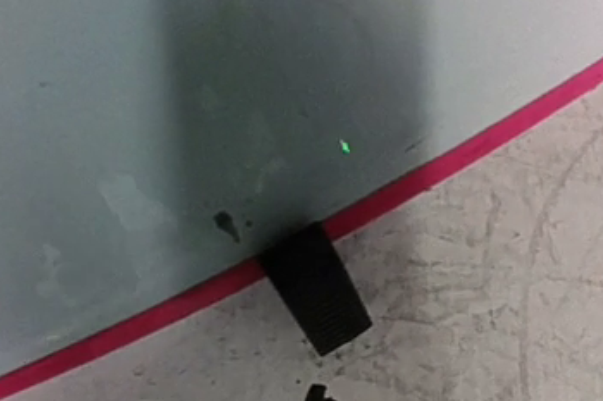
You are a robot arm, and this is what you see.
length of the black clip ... 2.9cm.
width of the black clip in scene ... 1.6cm.
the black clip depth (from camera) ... 13.0cm.
